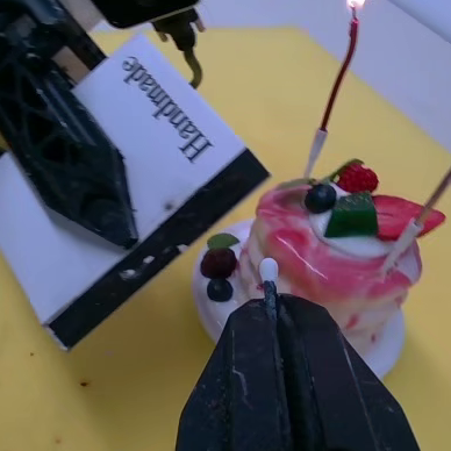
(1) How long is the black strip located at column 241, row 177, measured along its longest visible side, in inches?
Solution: My estimate is 3.3 inches.
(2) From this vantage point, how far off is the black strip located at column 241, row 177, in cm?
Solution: Its depth is about 13.8 centimetres.
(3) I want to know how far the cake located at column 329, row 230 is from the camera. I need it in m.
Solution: 0.204 metres, roughly.
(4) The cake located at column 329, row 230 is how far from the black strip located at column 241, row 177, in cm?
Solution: About 7.8 centimetres apart.
